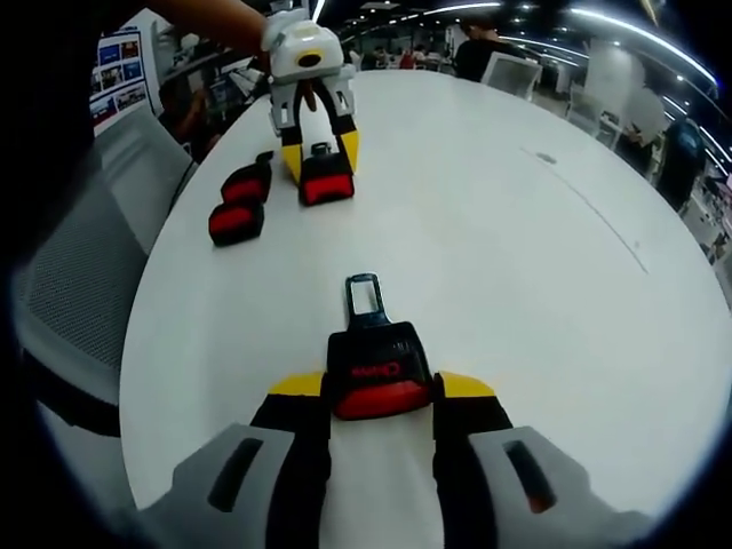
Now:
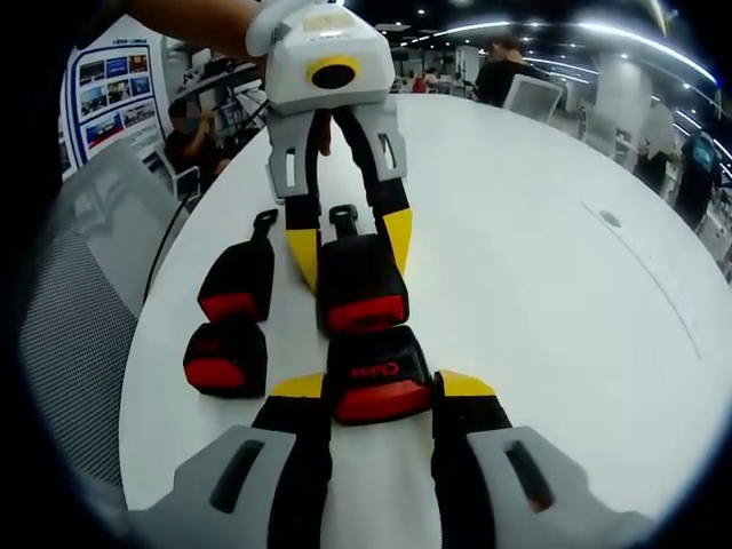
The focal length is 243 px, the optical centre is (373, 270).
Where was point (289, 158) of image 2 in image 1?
[286, 107]
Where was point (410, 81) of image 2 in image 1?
[397, 58]
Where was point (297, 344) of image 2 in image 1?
[285, 210]
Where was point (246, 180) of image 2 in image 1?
[245, 138]
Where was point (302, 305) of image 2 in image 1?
[290, 193]
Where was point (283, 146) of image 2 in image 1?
[279, 102]
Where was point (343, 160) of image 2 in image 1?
[324, 120]
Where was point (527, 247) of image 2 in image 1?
[451, 162]
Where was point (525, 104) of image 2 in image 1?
[502, 80]
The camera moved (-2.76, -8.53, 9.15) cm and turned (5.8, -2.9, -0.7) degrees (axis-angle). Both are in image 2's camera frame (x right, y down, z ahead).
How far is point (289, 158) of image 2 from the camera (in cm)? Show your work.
In image 1: (286, 107)
Lens distortion: too large to triangulate
Depth ≈ 13.9 cm
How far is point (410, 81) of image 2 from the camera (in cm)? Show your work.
In image 1: (397, 58)
Lens distortion: too large to triangulate
Depth ≈ 391.0 cm
